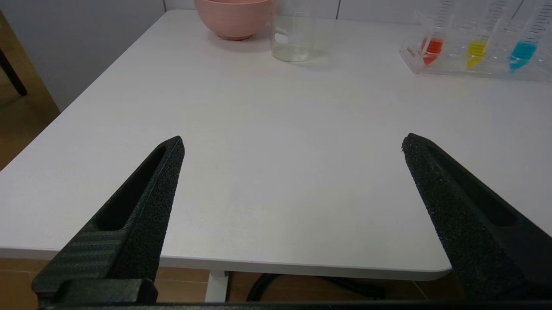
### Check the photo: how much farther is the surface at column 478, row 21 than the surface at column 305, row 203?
Around 0.362 m deeper.

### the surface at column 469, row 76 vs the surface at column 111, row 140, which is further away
The surface at column 469, row 76 is further.

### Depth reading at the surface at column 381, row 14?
Close to 0.637 m.

